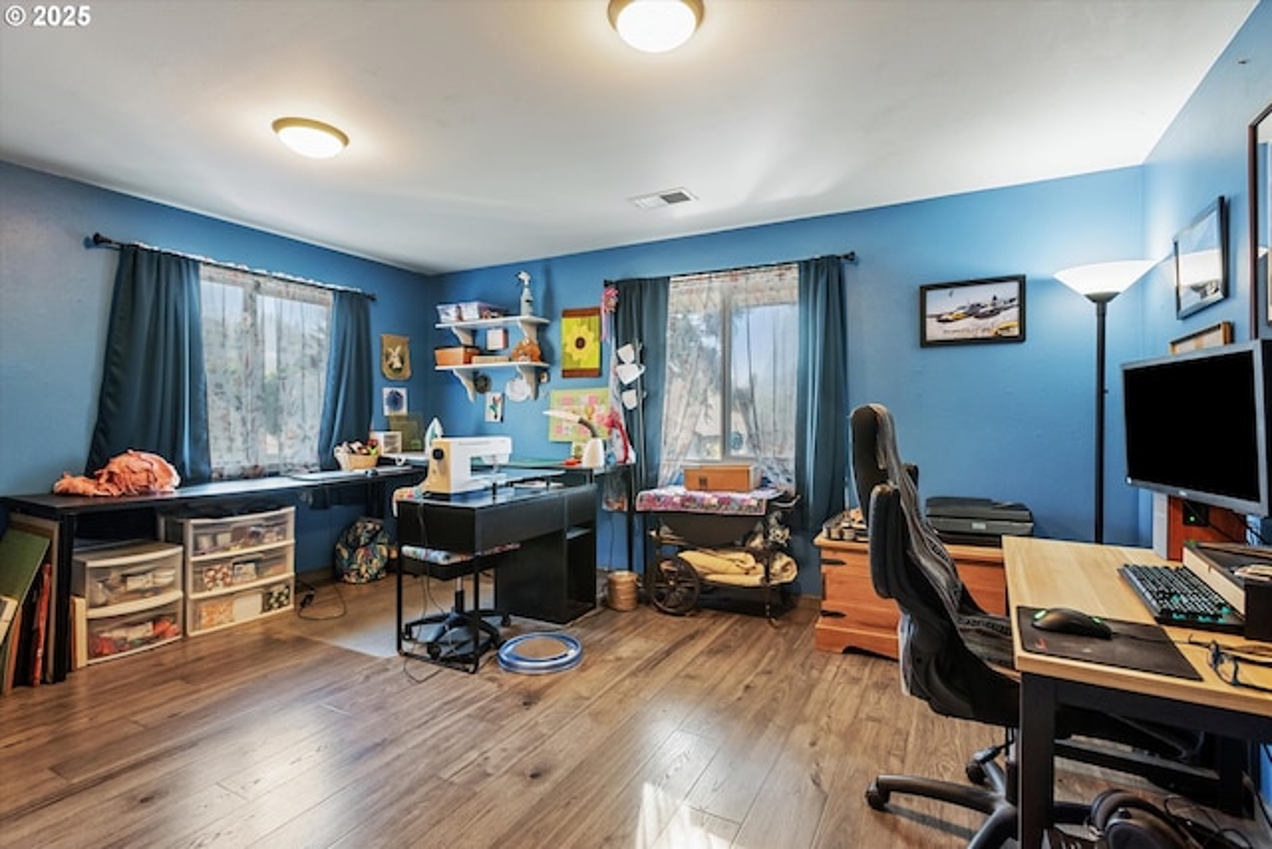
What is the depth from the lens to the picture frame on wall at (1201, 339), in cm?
197.8
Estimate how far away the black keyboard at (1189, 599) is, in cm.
136.4
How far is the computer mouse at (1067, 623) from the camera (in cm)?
124.7
